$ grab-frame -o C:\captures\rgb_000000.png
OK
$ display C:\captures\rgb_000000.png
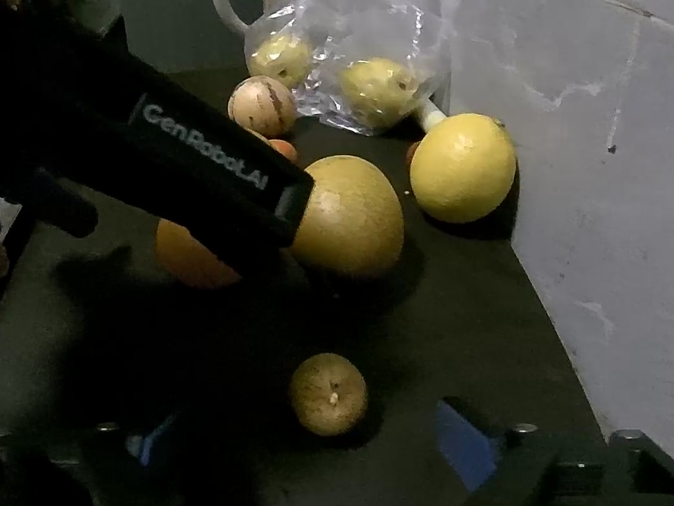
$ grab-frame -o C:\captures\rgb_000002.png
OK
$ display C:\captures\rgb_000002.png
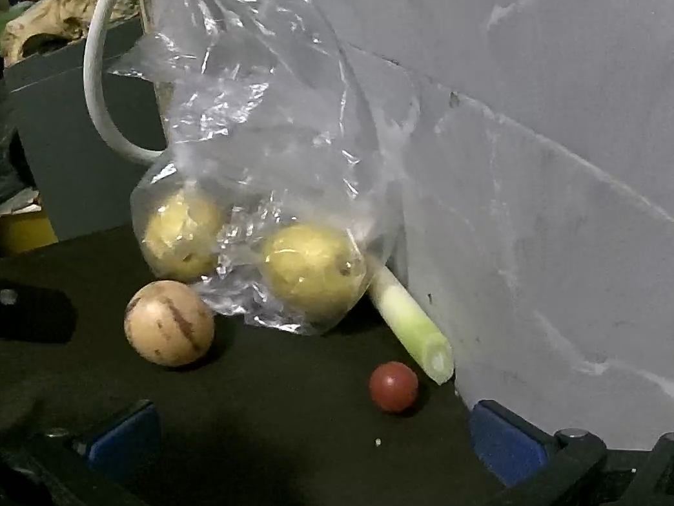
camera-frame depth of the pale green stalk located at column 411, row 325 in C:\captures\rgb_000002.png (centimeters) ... 25
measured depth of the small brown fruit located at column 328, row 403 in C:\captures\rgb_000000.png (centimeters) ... 16
